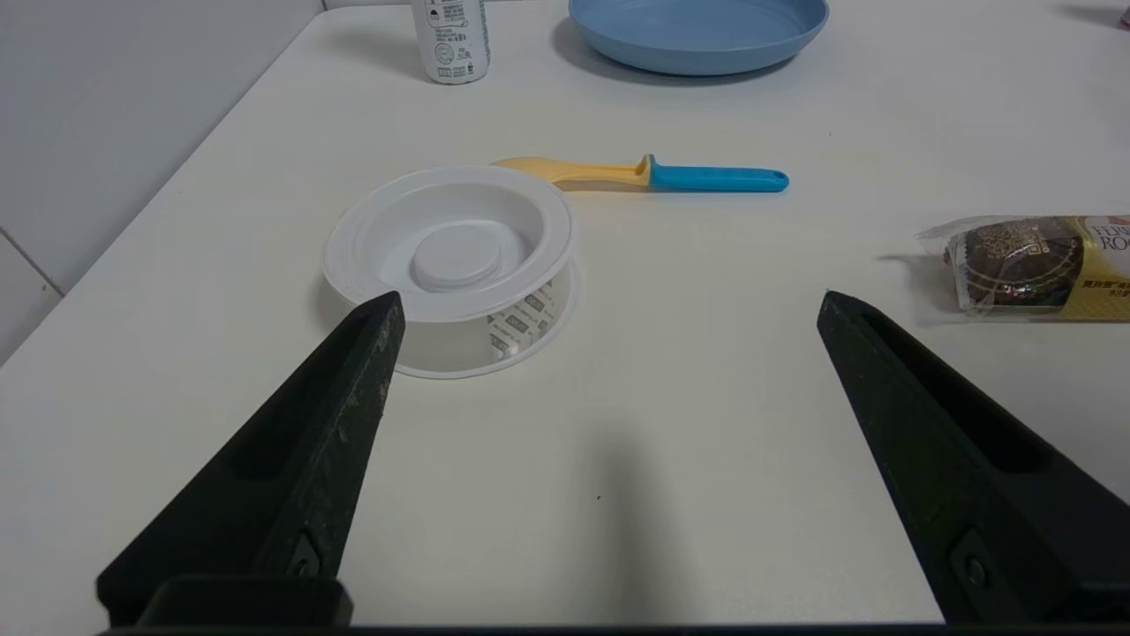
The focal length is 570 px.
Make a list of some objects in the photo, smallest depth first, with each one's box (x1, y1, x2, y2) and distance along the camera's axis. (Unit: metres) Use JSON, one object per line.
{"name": "packaged chocolate candy", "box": [919, 216, 1130, 321], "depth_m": 0.213}
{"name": "white plastic container", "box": [323, 166, 579, 378], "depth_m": 0.238}
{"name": "yellow and blue spatula", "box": [494, 155, 789, 193], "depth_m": 0.293}
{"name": "white can", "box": [411, 0, 490, 84], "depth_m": 0.380}

